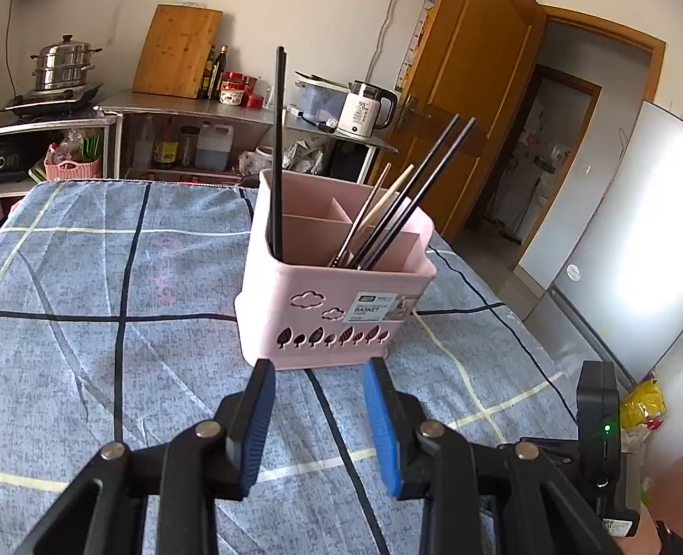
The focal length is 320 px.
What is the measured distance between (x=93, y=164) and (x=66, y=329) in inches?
38.58

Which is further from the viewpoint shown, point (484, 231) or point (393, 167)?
point (484, 231)

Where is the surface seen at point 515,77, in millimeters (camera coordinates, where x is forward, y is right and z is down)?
(1398, 1017, -1139)

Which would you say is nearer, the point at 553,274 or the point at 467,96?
the point at 467,96

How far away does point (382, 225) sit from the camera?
235mm

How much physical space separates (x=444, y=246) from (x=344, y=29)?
1.359 meters

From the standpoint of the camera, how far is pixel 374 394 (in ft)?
0.338

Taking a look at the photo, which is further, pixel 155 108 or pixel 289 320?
pixel 155 108

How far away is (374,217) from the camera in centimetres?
26.2

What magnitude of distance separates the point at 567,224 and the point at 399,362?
2803mm

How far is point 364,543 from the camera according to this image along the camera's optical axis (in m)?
0.166

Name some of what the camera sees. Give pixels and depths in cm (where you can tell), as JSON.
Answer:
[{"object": "white kettle", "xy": [367, 110], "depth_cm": 116.7}, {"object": "pink divided basket", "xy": [338, 301], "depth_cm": 24.5}, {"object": "checked blue cloth", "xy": [59, 343], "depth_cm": 18.9}, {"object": "cutting board", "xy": [177, 51], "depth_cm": 100.7}, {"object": "steel counter", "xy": [196, 103]}]

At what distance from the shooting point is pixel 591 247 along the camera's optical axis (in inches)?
32.59

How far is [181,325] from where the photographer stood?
0.260 meters

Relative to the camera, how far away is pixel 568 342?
882mm

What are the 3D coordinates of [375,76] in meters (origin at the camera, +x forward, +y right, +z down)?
(1.511, 0.201, -1.087)

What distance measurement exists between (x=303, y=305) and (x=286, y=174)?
0.112 meters

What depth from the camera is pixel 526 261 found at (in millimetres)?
2705
